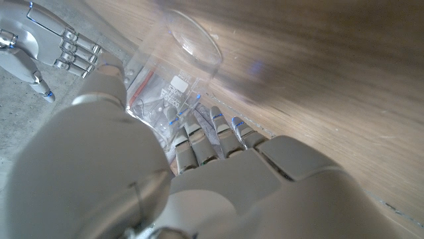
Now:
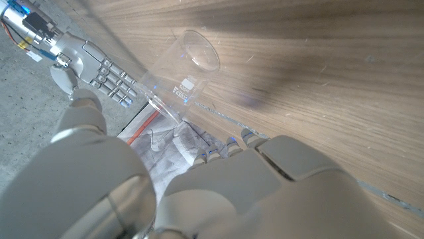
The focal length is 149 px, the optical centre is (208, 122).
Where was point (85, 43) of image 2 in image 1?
[30, 9]
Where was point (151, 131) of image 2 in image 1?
[141, 102]
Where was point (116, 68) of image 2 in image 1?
[84, 41]
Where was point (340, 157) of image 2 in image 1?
[350, 172]
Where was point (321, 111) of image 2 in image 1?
[351, 150]
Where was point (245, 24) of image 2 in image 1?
[284, 58]
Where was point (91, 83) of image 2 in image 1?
[55, 65]
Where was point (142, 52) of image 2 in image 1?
[116, 21]
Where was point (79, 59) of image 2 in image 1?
[29, 34]
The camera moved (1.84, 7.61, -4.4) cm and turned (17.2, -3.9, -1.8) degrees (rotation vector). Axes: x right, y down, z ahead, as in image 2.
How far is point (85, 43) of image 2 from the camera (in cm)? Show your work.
In image 1: (30, 9)
Lens distortion: small, but non-square pixels can throw off triangulation
Estimated depth ≈ 36.0 cm
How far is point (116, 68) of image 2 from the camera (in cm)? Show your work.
In image 1: (84, 41)
Lens distortion: small, but non-square pixels can throw off triangulation
Estimated depth ≈ 41.5 cm
